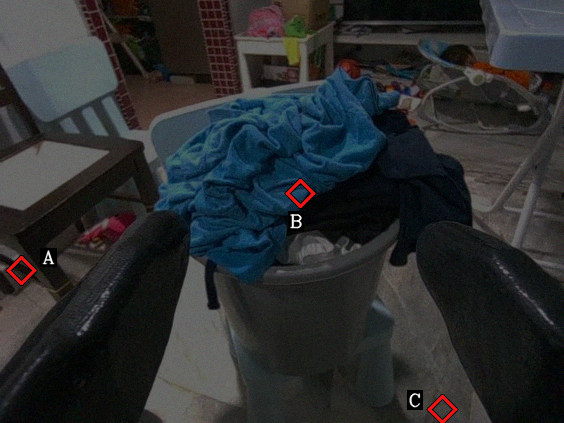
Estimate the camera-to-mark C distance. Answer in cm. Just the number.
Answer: 82.8
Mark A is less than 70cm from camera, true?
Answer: no
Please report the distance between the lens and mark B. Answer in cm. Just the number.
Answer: 37.2
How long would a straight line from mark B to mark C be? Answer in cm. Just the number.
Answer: 74.4
